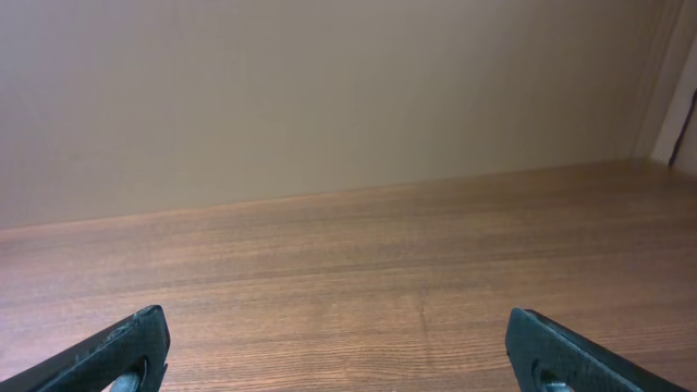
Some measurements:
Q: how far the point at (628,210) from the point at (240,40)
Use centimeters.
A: about 59.9 cm
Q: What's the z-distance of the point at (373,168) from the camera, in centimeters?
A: about 62.1 cm
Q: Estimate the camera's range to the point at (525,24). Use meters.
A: about 0.520 m
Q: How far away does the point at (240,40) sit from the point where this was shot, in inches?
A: about 20.3 in
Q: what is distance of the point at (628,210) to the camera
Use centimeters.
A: about 48.0 cm
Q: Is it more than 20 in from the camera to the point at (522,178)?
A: yes
